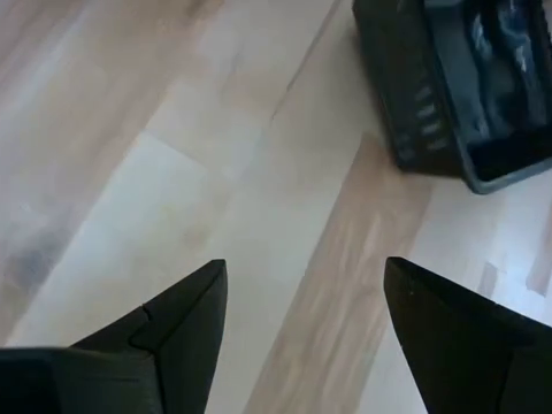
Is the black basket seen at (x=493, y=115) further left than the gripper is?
nope
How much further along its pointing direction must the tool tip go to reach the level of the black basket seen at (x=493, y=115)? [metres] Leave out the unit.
0.104
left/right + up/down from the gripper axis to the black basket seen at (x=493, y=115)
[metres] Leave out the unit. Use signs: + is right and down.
[0.106, -0.036]
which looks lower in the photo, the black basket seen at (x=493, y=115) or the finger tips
the finger tips
